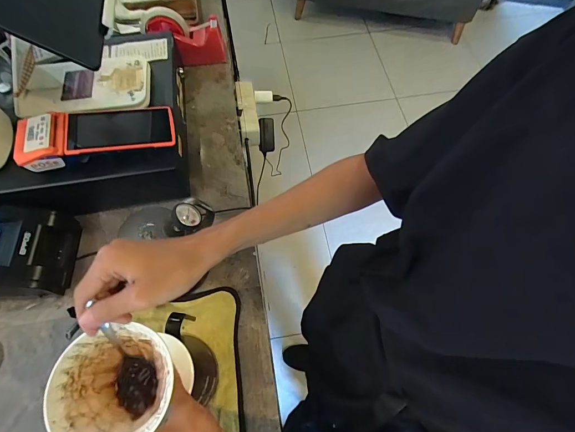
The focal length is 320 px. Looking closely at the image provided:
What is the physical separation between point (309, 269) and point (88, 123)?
104.7 cm

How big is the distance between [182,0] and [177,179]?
0.536m

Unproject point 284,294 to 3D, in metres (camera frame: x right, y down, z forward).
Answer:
(-0.013, 0.354, 1.433)

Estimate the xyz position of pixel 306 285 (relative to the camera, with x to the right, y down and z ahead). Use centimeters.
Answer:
(8.4, 31.6, 144.5)

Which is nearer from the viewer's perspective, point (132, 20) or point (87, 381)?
point (87, 381)

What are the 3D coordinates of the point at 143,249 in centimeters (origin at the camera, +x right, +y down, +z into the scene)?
(-13.2, 3.1, 29.1)

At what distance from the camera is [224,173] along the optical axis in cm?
60.8

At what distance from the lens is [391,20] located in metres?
2.070

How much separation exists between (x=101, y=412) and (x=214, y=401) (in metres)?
0.166

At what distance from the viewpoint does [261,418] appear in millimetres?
436

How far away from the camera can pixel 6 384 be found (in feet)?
1.476

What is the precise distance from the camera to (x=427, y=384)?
0.927 ft

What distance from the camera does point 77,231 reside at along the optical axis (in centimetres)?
54.2

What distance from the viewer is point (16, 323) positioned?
0.486 meters

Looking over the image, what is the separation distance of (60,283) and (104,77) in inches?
13.67

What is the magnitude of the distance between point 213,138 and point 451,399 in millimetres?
570

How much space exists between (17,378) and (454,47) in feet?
8.796

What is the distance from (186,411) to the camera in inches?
13.18

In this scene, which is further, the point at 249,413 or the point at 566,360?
the point at 249,413

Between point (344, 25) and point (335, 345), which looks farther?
point (344, 25)

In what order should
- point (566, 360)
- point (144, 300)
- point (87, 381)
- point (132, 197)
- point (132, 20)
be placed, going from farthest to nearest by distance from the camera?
point (132, 20)
point (132, 197)
point (87, 381)
point (144, 300)
point (566, 360)

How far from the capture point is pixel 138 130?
0.620 meters

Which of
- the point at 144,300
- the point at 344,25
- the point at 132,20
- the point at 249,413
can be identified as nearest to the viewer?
the point at 144,300
